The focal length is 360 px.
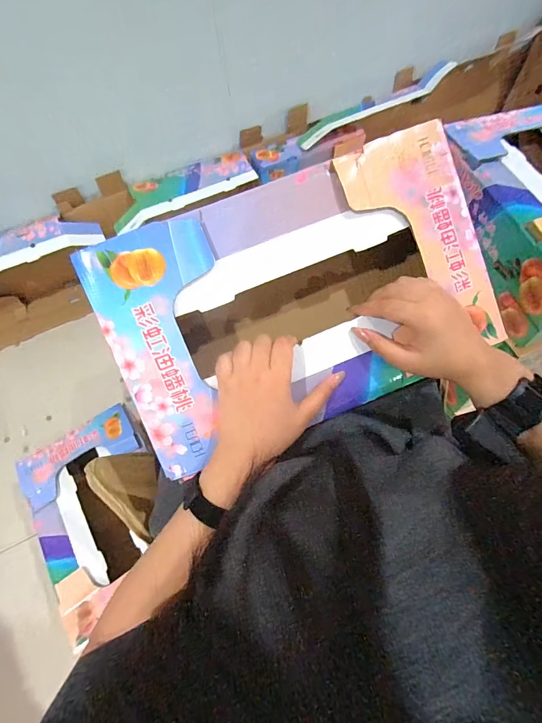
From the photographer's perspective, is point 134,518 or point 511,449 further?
point 134,518

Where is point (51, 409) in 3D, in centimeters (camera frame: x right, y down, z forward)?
(-65.5, 14.2, 105.8)

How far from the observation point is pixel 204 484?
0.332 metres

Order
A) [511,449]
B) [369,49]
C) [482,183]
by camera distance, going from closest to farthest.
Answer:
[511,449]
[482,183]
[369,49]

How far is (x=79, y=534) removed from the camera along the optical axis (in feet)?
2.279

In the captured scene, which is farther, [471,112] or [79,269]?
[471,112]

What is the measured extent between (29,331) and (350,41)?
174.7 cm

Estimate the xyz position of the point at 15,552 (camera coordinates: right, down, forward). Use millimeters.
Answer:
(-637, 476, 884)

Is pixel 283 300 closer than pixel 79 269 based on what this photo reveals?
No

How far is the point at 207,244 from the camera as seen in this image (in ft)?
1.149

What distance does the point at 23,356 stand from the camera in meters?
1.137

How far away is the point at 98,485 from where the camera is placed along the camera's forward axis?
453 mm

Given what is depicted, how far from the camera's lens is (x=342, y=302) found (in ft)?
1.524

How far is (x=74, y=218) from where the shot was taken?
44.22 inches

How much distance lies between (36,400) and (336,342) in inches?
41.20

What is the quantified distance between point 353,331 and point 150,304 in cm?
21.1

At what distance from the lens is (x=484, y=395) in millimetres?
338

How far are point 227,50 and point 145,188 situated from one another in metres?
0.910

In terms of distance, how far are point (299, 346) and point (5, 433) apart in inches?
41.45

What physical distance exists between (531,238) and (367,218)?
309mm

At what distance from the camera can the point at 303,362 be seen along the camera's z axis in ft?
1.245

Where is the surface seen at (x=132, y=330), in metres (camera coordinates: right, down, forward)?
(-0.138, -0.031, 0.355)

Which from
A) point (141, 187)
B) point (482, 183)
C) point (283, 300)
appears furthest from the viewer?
point (141, 187)
